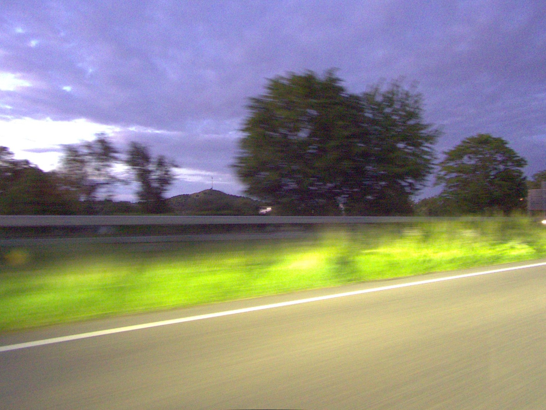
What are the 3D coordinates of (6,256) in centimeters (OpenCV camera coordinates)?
(-422, 78, 526)

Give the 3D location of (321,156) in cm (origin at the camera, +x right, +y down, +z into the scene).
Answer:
(332, -317, 2295)

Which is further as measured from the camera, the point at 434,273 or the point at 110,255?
the point at 434,273

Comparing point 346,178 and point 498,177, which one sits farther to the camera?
point 498,177

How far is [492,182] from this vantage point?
1622 inches

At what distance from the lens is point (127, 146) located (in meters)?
34.9

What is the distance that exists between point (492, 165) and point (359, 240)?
41171mm

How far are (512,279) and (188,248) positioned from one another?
7.05 metres

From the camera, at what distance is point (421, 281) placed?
6735 millimetres

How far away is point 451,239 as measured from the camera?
954 cm

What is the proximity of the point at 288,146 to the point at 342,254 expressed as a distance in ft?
57.8

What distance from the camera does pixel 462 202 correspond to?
3844 cm

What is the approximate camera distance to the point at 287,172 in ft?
80.5

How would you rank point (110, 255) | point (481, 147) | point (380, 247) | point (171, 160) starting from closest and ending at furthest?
1. point (110, 255)
2. point (380, 247)
3. point (171, 160)
4. point (481, 147)

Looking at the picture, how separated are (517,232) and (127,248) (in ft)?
44.1

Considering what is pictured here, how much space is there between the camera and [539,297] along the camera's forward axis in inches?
231

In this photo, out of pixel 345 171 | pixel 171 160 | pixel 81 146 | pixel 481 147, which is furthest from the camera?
pixel 481 147

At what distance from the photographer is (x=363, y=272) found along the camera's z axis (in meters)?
6.79

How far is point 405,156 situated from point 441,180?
51.0 ft

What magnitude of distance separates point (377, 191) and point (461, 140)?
723 inches

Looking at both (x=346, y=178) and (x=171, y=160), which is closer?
(x=346, y=178)

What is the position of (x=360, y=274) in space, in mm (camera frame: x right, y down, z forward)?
(1748, 1337, 6720)

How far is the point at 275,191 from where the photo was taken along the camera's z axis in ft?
80.8
